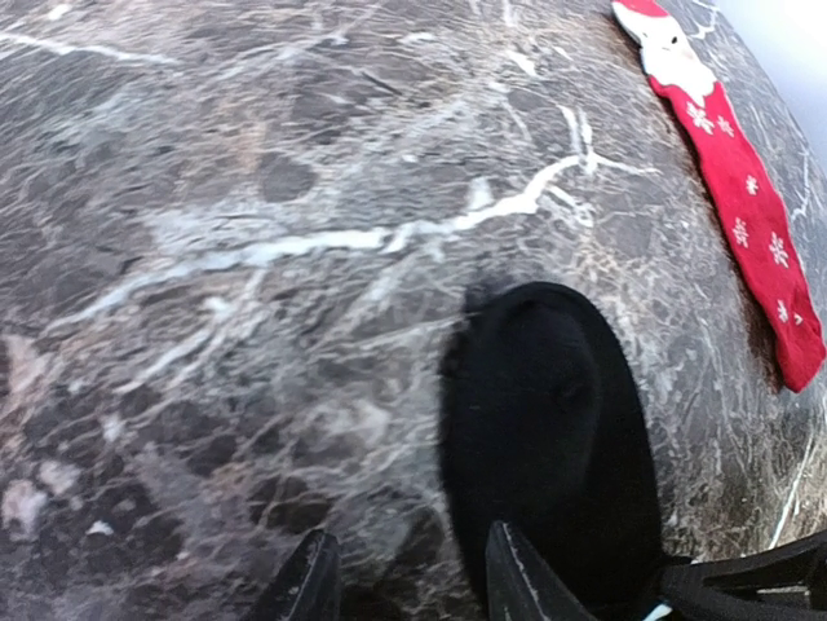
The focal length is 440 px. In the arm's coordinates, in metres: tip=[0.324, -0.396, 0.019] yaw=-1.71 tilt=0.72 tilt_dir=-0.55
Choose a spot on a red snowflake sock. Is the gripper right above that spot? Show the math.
Red snowflake sock: pixel (747, 201)
Where the gripper would land: (398, 536)
Error right in the picture ≈ 0.196 m
Error up in the picture ≈ 0.129 m
Picture right, in the arm's axes = (cos(yaw), sin(yaw)) = (cos(-1.71), sin(-1.71)) = (-0.139, -0.990)
Picture up, in the arm's axes = (-sin(yaw), cos(yaw)) = (0.990, -0.139)
Move = error right × picture right + error up × picture up = 0.196 × (-0.139, -0.990) + 0.129 × (0.990, -0.139) = (0.100, -0.212) m
Goal = tip + move = (0.324, -0.396) + (0.100, -0.212) = (0.424, -0.608) m
Distance to move = √(0.100² + (-0.212)²) = 0.234 m
Lined up (within 0.02 m)? 0.234 ≥ 0.02, so no
